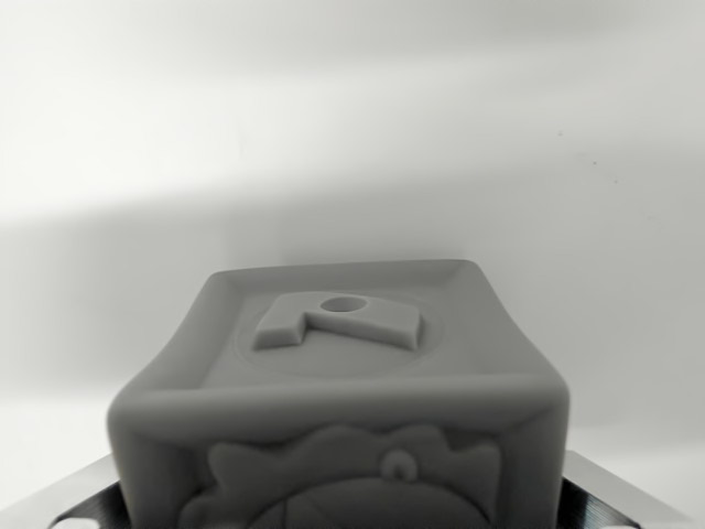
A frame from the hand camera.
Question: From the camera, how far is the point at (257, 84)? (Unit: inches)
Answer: Roughly 4 in.

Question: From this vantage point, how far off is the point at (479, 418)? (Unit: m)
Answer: Roughly 0.07 m.

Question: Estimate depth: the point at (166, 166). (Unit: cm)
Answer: Roughly 12 cm.

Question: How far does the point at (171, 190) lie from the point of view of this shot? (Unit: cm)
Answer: Roughly 12 cm.

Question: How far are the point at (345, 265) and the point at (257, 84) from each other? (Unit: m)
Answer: Roughly 0.04 m.

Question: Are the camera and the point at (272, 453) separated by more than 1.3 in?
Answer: Yes.

